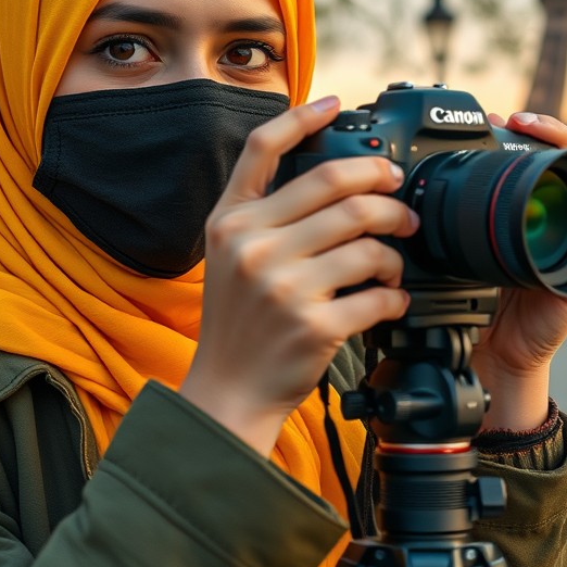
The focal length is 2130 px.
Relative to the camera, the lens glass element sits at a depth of 1.19 m.
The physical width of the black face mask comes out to 0.16 m.
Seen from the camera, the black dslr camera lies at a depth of 1.14 m.
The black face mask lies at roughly 1.35 m from the camera.
